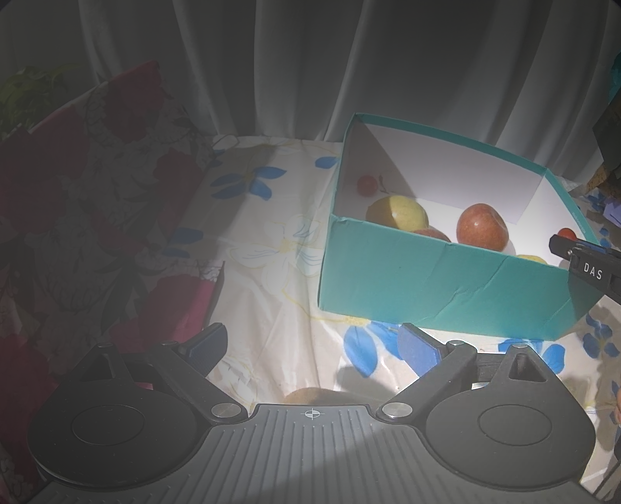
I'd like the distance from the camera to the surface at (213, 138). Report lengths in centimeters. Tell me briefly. 47.8 cm.
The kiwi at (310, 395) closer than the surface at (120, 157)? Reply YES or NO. YES
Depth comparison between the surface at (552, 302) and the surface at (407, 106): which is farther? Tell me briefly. That would be the surface at (407, 106).
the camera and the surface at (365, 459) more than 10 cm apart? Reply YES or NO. NO
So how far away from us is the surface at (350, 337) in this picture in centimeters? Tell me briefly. Roughly 24.4 cm.
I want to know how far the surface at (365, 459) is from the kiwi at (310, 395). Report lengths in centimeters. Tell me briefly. Estimated: 14.7 cm.
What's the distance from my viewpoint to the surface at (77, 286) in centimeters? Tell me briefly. 20.1 cm.
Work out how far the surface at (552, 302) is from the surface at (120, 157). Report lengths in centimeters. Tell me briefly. About 45.7 cm.
